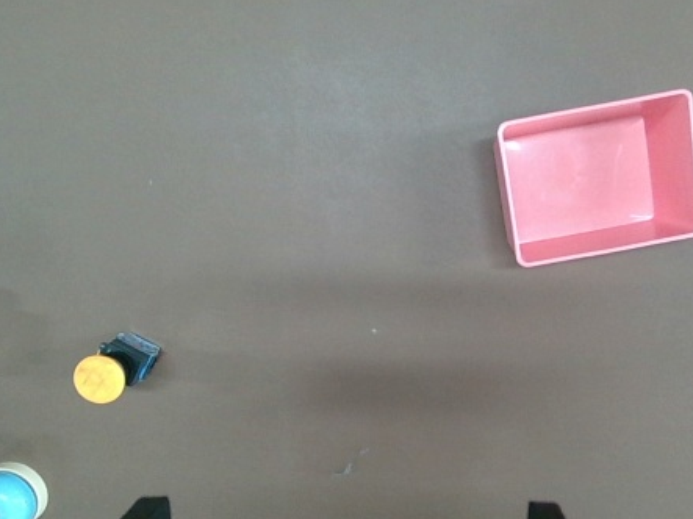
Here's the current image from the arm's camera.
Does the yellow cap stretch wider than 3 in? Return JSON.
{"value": false}

